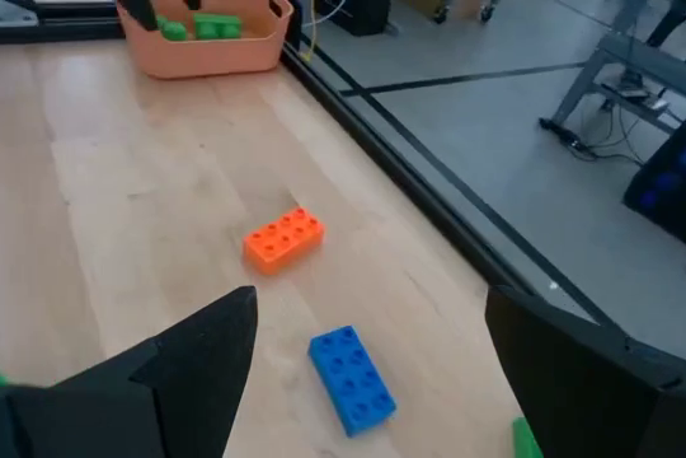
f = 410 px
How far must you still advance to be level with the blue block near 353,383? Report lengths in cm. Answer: 11.1 cm along the approach axis.
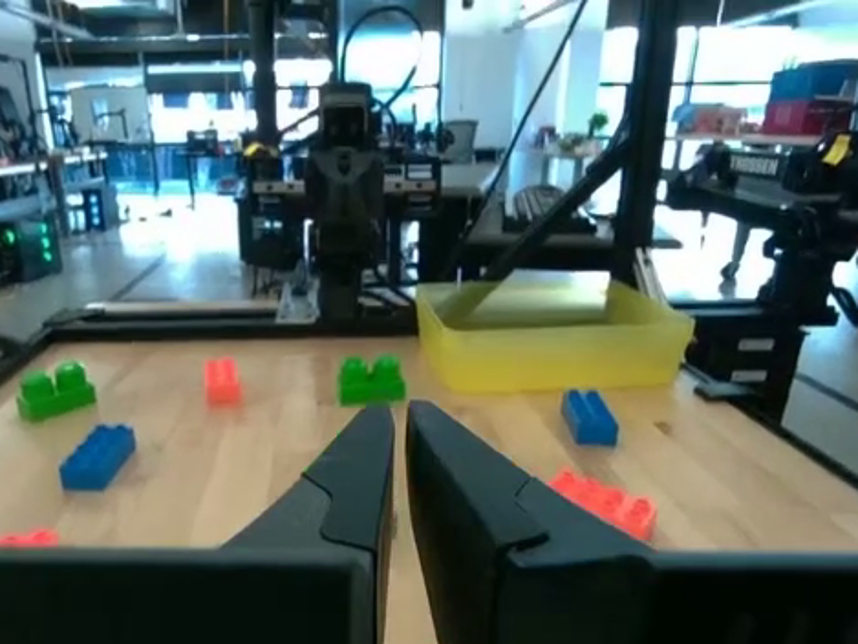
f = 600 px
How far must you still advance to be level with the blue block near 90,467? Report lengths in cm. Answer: 27.4 cm along the approach axis.
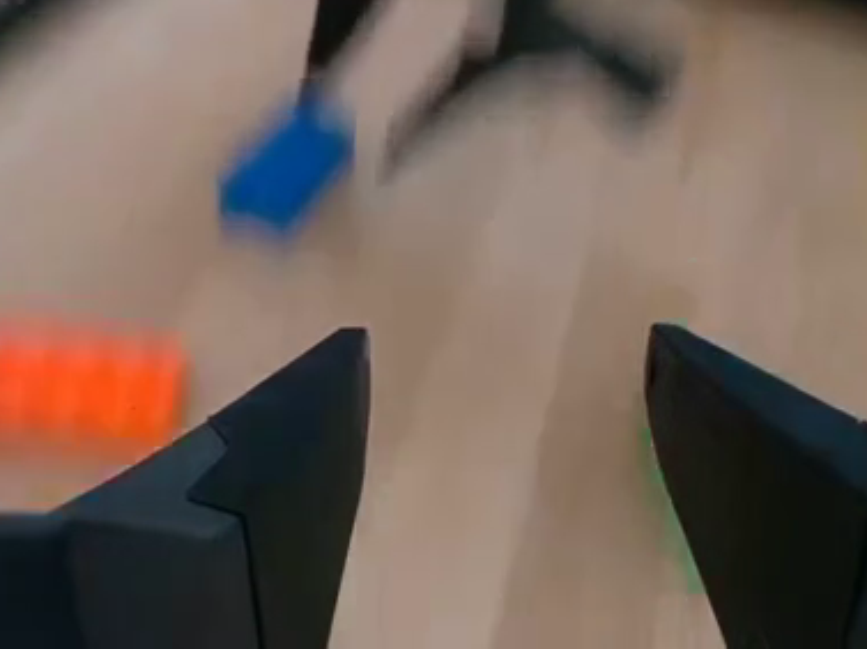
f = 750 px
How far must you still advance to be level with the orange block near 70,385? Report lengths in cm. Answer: 10.6 cm along the approach axis.
